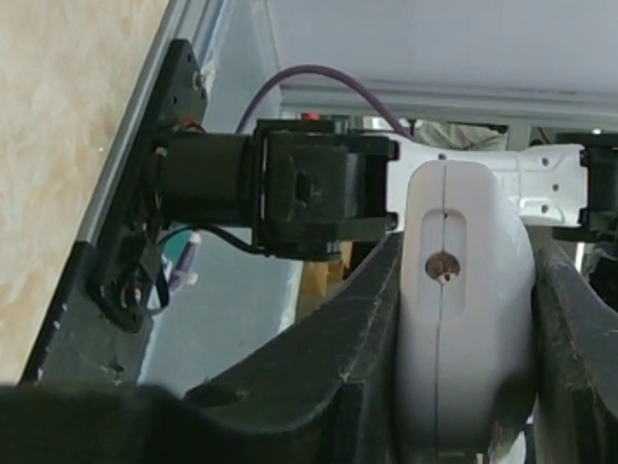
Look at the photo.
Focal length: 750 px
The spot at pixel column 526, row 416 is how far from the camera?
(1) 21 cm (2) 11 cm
(2)
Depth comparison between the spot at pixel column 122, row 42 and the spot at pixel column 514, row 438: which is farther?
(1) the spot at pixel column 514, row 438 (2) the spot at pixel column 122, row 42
(2)
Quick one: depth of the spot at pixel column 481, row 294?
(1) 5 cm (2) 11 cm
(2)
